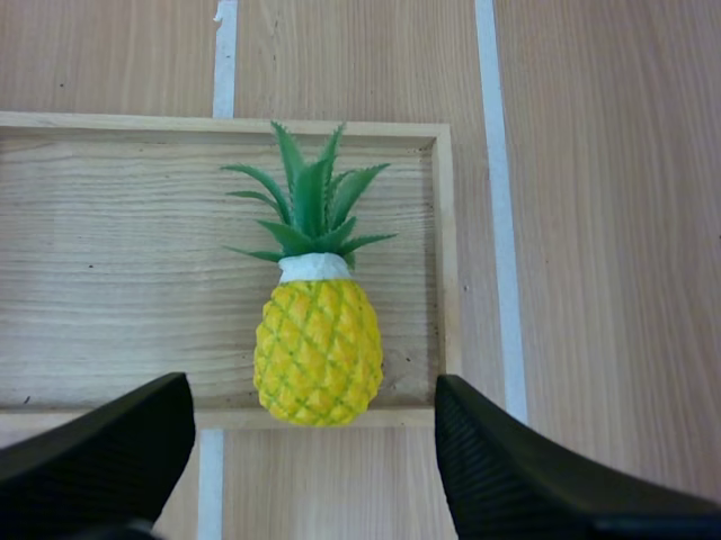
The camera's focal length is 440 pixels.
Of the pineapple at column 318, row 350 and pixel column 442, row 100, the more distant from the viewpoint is pixel column 442, row 100.
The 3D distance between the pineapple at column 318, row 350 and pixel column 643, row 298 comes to 199 millimeters.
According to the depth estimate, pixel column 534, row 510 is 62 millimeters from the camera.
